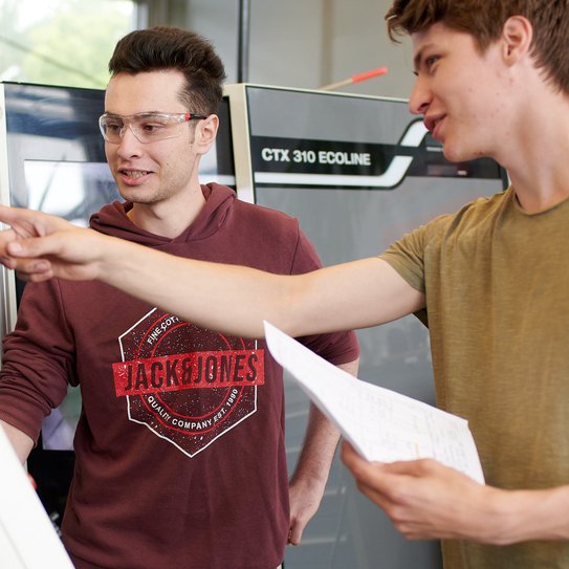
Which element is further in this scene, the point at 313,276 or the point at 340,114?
the point at 340,114

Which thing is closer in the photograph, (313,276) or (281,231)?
(313,276)

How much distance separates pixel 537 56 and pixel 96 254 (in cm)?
55

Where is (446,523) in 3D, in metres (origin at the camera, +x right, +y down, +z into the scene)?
(0.15, 0.23, 0.90)

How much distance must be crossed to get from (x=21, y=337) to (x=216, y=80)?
0.56 m

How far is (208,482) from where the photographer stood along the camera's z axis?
57.5 inches

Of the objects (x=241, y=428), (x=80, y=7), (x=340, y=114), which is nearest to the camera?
(x=241, y=428)

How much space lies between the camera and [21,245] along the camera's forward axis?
1.05 metres

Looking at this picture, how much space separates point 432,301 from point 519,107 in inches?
11.0

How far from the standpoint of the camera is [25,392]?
1.41m

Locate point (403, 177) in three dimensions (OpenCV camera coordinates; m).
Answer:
(0.29, -0.26, 2.32)

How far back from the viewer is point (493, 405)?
1090 mm

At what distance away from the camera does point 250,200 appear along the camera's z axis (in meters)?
1.96

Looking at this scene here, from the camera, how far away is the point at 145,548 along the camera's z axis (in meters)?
1.43

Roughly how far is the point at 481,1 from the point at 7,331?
0.94 meters

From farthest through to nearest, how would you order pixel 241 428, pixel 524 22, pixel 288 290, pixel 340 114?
pixel 340 114 → pixel 241 428 → pixel 288 290 → pixel 524 22

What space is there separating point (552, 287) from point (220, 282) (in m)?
0.42

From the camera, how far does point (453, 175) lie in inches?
97.2

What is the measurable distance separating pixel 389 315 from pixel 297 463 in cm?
64

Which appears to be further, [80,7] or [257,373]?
[80,7]

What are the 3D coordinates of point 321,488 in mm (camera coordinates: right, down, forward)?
(68, 379, 1760)

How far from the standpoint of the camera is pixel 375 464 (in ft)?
3.03

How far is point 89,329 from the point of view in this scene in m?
1.47
